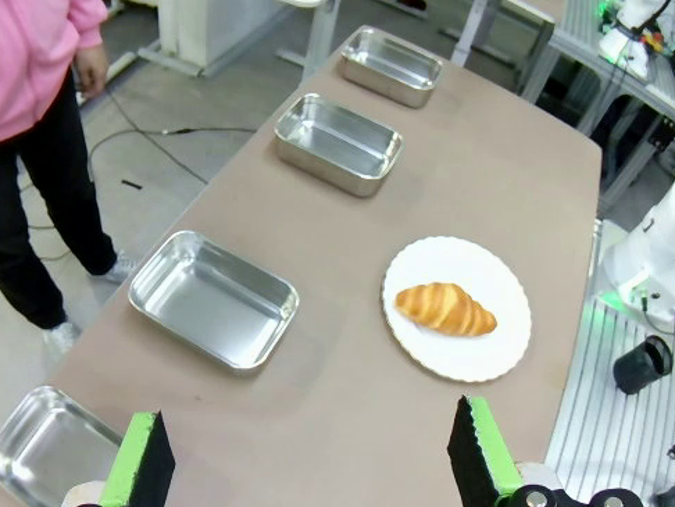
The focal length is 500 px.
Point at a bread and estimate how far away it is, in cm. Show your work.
Location: (445, 307)
Edges: (442, 333), (448, 283)
Apparent size = sqrt((448 - 442)^2 + (333 - 283)^2) = 50 px
True size ≈ 6.6 cm
Distance from the camera = focal length * true size / apparent size = 500 * 6.6 / 50 = 66.0 cm
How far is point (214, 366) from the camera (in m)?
0.600
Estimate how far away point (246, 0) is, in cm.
206.9
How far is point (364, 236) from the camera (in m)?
0.719
